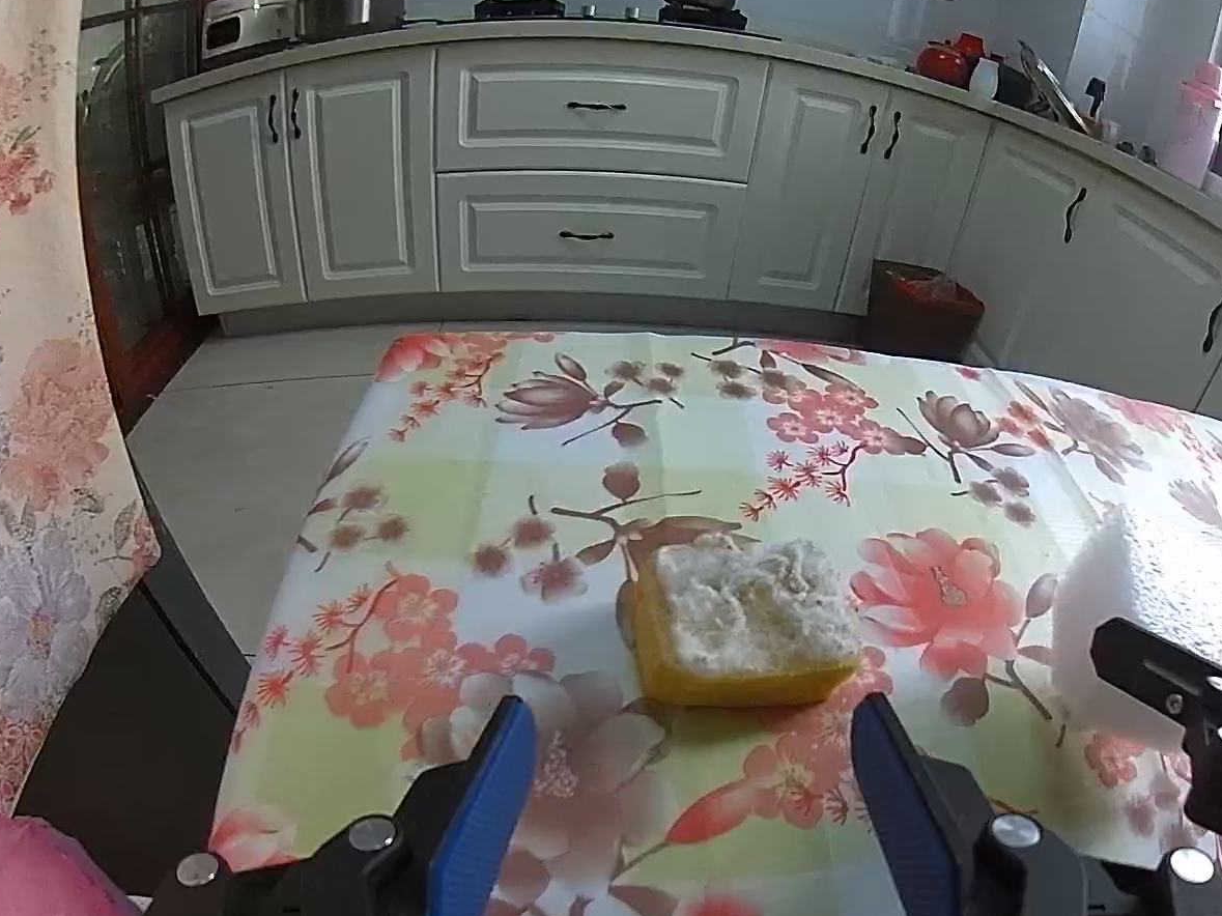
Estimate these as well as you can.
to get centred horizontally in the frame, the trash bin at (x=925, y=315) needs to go left.
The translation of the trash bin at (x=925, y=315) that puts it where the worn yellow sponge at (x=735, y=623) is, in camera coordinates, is 20.6 in left, 22.3 in down and 45.7 in back.
